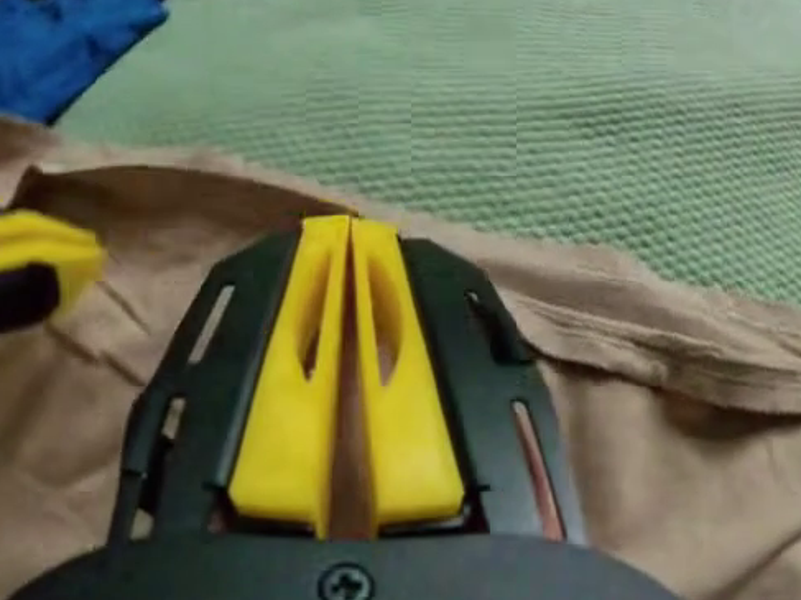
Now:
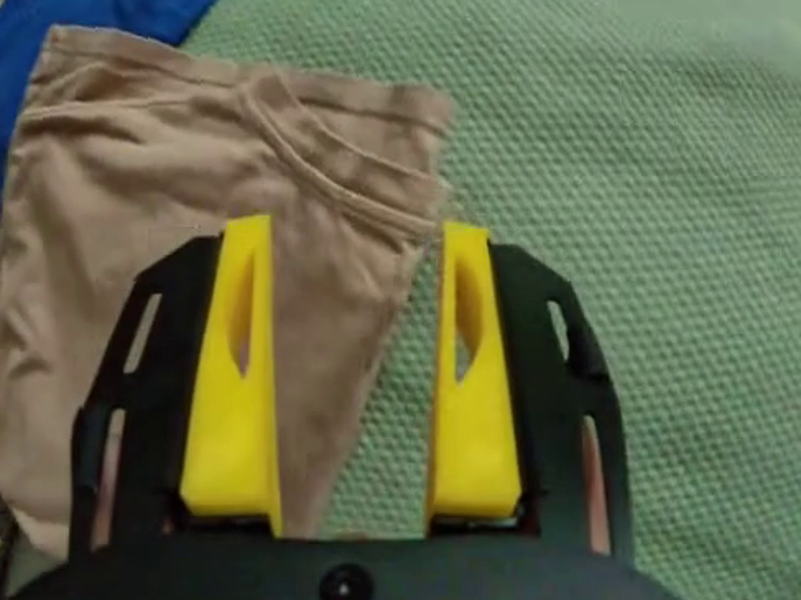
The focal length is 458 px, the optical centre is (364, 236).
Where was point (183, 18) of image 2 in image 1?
[56, 99]
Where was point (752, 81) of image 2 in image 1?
[641, 115]
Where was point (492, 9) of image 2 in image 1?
[350, 76]
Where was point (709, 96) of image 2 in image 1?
[593, 135]
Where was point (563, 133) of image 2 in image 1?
[424, 189]
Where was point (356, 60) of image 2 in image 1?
[207, 133]
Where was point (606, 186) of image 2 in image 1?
[476, 239]
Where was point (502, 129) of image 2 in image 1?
[354, 190]
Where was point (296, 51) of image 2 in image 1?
[151, 129]
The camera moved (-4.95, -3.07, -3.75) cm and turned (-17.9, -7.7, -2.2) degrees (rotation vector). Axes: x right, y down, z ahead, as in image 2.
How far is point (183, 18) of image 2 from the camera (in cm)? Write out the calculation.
In image 1: (56, 99)
Lens distortion: too large to triangulate
Depth by eye ≈ 29.4 cm
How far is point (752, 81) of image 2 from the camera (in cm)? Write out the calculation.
In image 1: (641, 115)
Lens distortion: too large to triangulate
Depth by eye ≈ 21.1 cm
